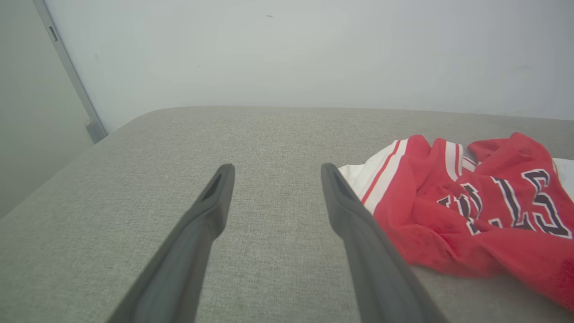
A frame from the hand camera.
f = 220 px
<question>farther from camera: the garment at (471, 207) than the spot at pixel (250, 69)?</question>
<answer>No.</answer>
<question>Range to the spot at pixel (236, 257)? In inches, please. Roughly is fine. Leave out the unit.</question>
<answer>8</answer>
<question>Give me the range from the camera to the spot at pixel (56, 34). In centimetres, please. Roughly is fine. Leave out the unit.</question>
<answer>57</answer>
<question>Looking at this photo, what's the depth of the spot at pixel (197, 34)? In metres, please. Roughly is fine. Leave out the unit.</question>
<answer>0.56</answer>
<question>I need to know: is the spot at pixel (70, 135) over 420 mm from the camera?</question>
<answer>Yes.</answer>
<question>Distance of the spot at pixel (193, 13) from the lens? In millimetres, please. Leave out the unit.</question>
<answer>534</answer>
